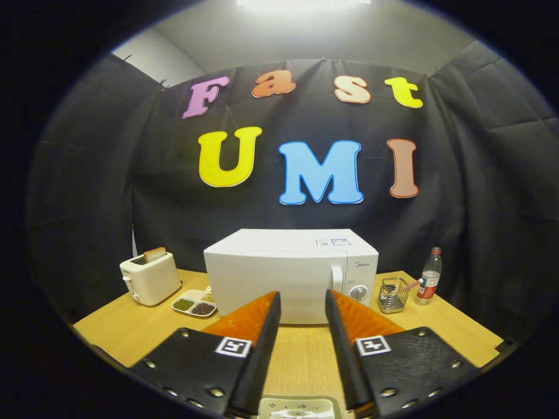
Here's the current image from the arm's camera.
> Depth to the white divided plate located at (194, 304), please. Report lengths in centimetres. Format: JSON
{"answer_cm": 49.8}
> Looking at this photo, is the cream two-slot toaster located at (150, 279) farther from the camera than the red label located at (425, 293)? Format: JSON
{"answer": true}
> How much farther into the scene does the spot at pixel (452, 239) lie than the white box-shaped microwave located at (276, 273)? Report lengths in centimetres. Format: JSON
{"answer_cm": 19.0}
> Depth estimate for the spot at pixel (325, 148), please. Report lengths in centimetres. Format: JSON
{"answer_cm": 74.2}
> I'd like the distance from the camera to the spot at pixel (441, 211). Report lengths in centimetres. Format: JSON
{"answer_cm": 60.9}
